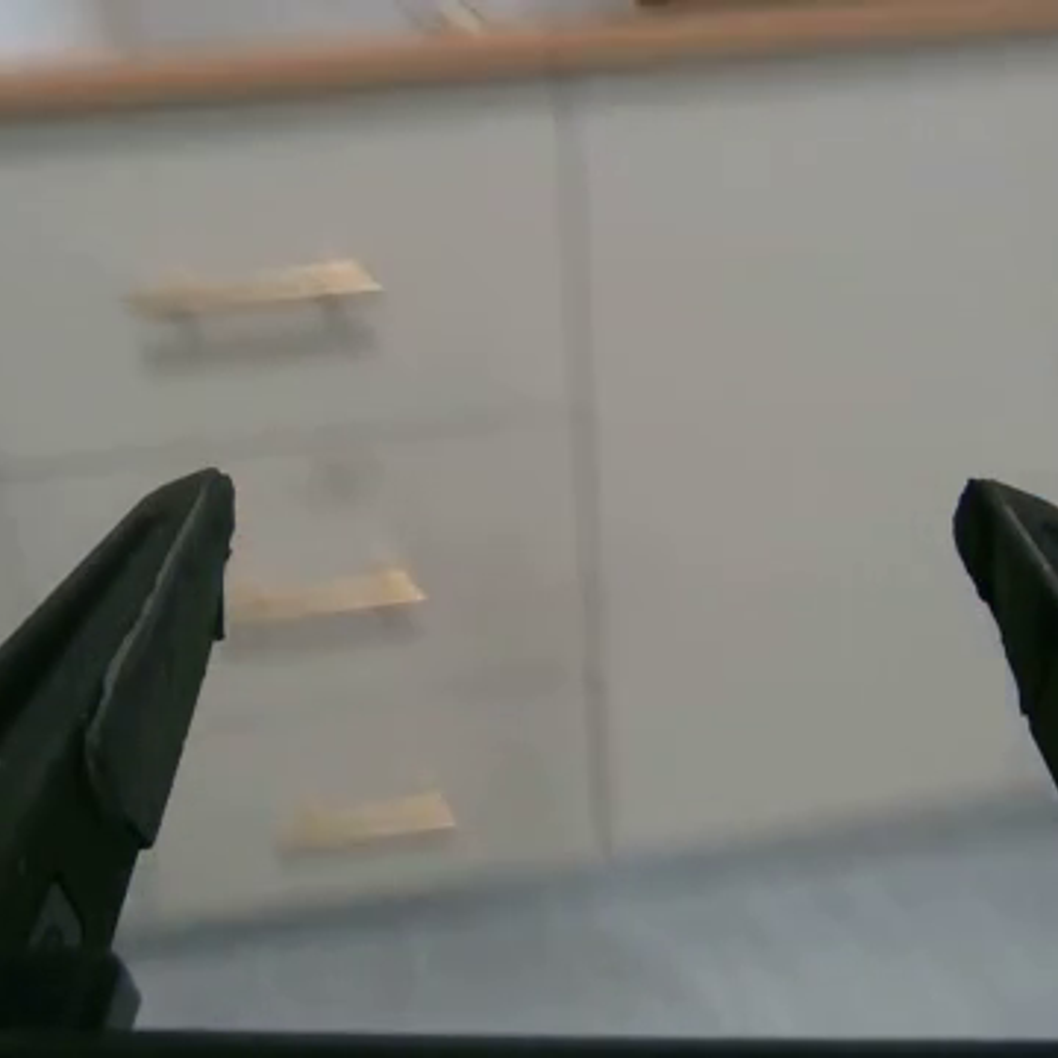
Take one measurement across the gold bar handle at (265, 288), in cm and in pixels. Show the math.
Actual size ≈ 14.9 cm
Endpoints: (131, 306), (367, 275)
Size in pixels = sqrt((367 - 131)^2 + (306 - 275)^2) = 238 px
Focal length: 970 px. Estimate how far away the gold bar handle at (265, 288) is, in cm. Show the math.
Distance = focal length * actual size / size in pixels = 970 * 14.9 / 238 = 60.7 cm
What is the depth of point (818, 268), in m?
0.661
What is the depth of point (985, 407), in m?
0.742
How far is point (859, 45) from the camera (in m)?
0.590
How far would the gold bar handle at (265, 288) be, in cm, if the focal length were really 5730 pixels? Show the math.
Distance = focal length * actual size / size in pixels = 5730 * 14.9 / 238 = 358.7 cm
